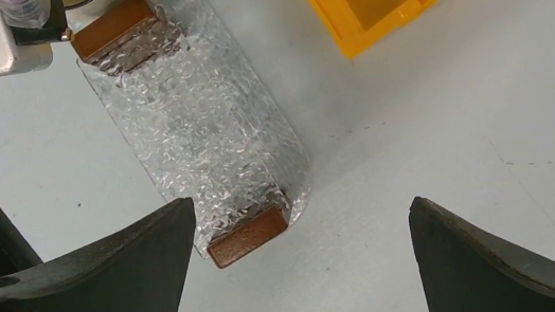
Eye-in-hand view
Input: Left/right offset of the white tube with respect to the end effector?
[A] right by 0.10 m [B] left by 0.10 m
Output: [B] left by 0.10 m
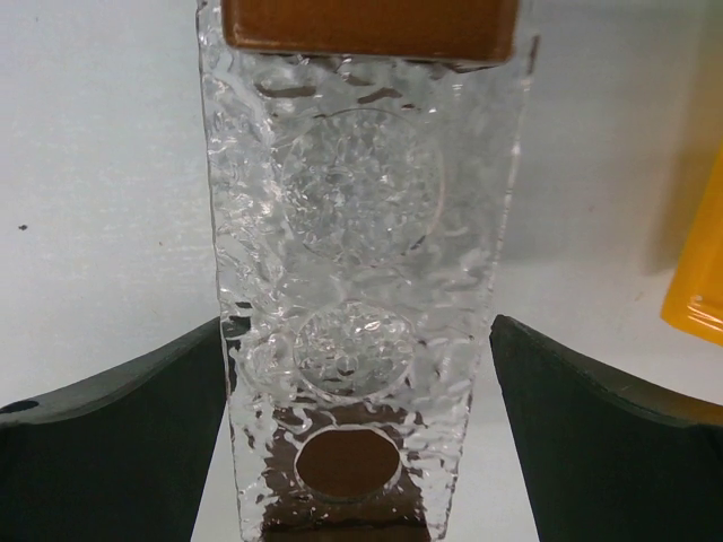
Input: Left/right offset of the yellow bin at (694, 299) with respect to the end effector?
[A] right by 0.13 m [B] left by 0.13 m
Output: [A] right by 0.13 m
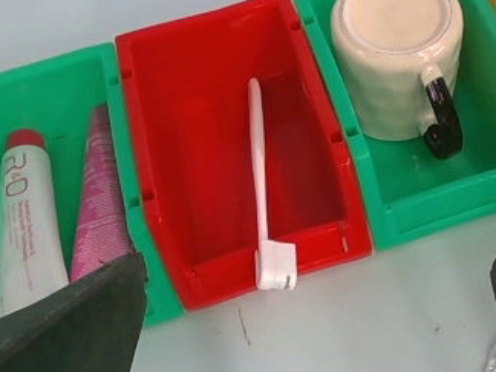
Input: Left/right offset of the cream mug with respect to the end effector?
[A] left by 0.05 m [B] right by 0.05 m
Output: [B] right by 0.05 m
